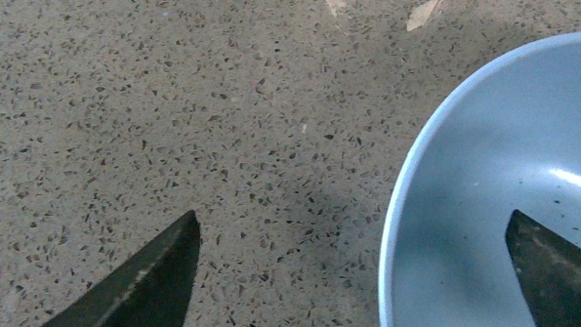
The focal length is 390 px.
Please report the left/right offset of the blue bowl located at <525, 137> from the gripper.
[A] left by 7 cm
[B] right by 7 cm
[B] right by 7 cm
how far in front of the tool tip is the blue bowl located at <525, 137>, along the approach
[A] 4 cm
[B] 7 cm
[A] 4 cm
